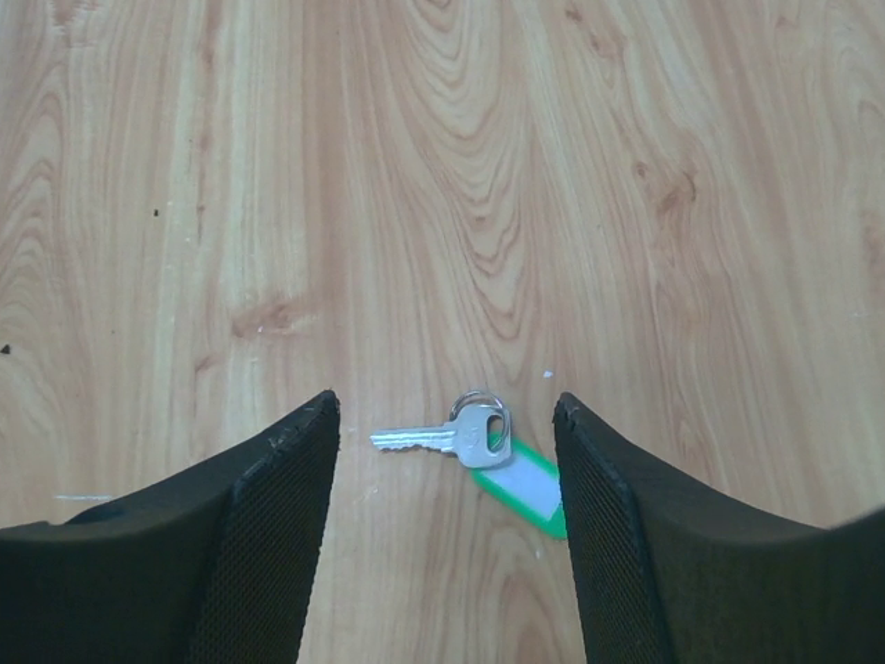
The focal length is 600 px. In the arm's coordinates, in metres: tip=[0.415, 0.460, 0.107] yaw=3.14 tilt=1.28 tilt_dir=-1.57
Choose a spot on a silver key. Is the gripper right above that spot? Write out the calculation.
Silver key: at (459, 439)
Where the gripper would land: (457, 462)
Error right in the image ≈ 0.001 m
Error up in the image ≈ 0.009 m
Image right, in the arm's axes = (cos(yaw), sin(yaw)) = (cos(3.14), sin(3.14)) = (-1.000, 0.002)
Image up, in the arm's axes = (-sin(yaw), cos(yaw)) = (-0.002, -1.000)
Move = error right · image right + error up · image up = 0.001 · (-1.000, 0.002) + 0.009 · (-0.002, -1.000) = (-0.001, -0.009) m
New position = tip + move = (0.415, 0.460) + (-0.001, -0.009) = (0.414, 0.451) m
Distance to move = √((-0.001)² + (-0.009)²) = 0.009 m
Lined up (within 0.02 m)? 0.009 < 0.02, so yes
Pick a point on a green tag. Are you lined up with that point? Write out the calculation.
Green tag: at (520, 480)
Where the gripper would land: (457, 462)
Error right in the image ≈ 0.022 m
Error up in the image ≈ -0.007 m
Image right, in the arm's axes = (cos(yaw), sin(yaw)) = (cos(3.14), sin(3.14)) = (-1.000, 0.002)
Image up, in the arm's axes = (-sin(yaw), cos(yaw)) = (-0.002, -1.000)
Move = error right · image right + error up · image up = 0.022 · (-1.000, 0.002) + (-0.007) · (-0.002, -1.000) = (-0.022, 0.007) m
New position = tip + move = (0.415, 0.460) + (-0.022, 0.007) = (0.393, 0.467) m
Distance to move = √((-0.022)² + 0.007²) = 0.023 m
Lined up (within 0.02 m)? 0.023 ≥ 0.02, so no
